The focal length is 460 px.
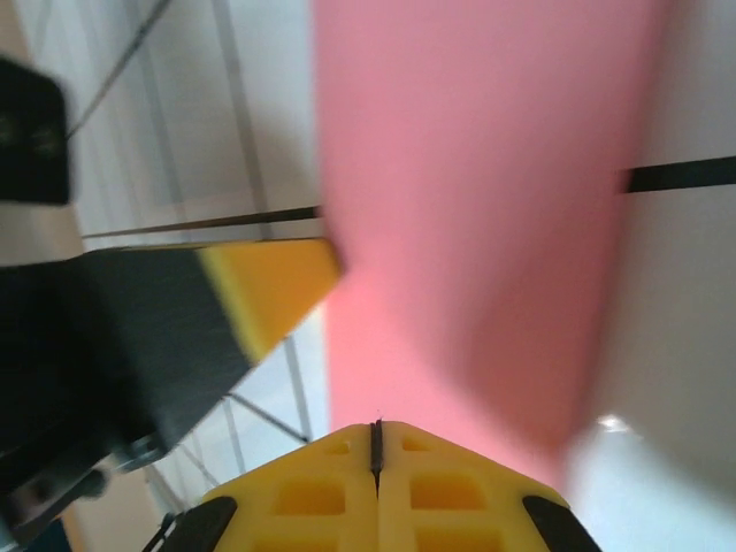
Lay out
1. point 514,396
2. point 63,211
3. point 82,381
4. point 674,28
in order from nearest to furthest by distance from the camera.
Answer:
point 674,28
point 514,396
point 82,381
point 63,211

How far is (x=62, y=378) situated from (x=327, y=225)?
0.284ft

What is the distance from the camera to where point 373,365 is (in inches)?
5.82

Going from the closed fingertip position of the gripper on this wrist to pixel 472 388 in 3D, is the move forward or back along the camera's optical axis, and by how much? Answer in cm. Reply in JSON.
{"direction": "forward", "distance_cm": 2.3}

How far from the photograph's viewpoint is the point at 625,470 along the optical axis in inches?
3.54

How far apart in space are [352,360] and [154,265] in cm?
7.1

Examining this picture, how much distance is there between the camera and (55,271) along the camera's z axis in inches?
4.96

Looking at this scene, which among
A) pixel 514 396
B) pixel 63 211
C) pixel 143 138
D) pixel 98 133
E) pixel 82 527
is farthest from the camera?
pixel 82 527

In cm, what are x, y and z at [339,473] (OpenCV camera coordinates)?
(-0.4, 3.0, 7.0)

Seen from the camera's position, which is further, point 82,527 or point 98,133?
point 82,527

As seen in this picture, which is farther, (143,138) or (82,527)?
(82,527)

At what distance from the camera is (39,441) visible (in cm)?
11.2

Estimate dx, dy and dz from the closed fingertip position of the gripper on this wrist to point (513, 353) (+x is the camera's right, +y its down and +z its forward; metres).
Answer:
(0.031, -0.018, 0.011)

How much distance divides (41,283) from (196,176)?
112 mm

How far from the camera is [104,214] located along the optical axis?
1.400ft

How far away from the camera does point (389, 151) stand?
11.8cm

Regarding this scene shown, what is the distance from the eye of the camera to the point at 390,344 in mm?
138

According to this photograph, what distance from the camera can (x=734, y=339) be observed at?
70 mm

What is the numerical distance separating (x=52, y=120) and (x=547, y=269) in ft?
0.51

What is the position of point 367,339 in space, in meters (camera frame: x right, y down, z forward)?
(0.000, 0.019, 0.147)

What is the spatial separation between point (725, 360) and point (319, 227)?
112 mm

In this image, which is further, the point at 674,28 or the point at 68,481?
the point at 68,481

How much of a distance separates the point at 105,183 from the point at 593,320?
414mm

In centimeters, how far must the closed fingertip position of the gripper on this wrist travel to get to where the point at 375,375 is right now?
5.6

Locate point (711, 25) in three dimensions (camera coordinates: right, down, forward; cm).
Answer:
(4.8, -3.6, 6.3)

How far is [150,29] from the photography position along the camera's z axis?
0.22m

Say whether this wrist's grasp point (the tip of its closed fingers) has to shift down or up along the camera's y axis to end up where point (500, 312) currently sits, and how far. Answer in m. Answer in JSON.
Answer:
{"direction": "up", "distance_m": 0.027}
